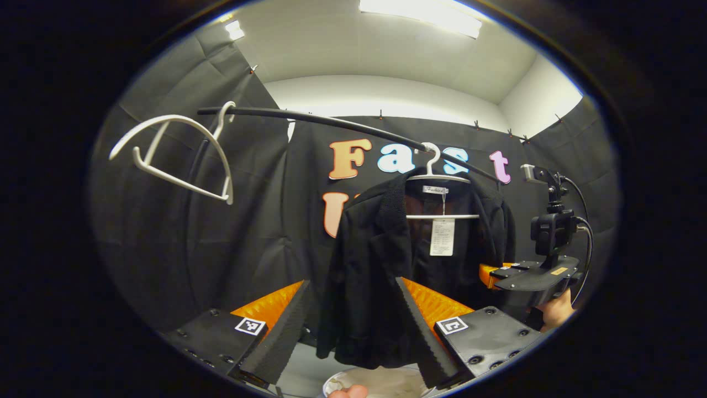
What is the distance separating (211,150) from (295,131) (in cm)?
83.4

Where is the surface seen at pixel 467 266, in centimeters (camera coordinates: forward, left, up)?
(27.5, -22.8, -14.7)

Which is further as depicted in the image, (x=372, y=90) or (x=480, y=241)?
(x=372, y=90)

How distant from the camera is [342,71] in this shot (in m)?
1.437

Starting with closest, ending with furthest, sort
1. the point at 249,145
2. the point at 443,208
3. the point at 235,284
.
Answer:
the point at 443,208 < the point at 235,284 < the point at 249,145

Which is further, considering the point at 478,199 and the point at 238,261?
the point at 238,261

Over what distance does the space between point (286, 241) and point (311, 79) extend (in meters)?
1.835

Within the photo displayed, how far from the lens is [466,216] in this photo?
302mm

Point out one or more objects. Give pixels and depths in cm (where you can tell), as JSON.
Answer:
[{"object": "empty white hanger", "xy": [170, 160]}, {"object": "black knit jacket", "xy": [367, 259], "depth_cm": 32.7}, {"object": "hamper", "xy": [338, 380]}, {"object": "black rail", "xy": [331, 122], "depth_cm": 30.8}]

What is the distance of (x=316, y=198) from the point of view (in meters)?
1.101

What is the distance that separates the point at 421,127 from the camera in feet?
3.634

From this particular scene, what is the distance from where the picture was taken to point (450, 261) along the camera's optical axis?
11.83 inches

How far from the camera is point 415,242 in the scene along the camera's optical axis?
0.344 m

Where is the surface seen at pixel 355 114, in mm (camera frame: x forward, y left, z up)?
(1359, -26, 853)

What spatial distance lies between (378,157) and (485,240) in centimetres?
92.7

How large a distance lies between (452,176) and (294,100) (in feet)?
5.575

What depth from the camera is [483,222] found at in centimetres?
26.9

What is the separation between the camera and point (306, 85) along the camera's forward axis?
1.438m
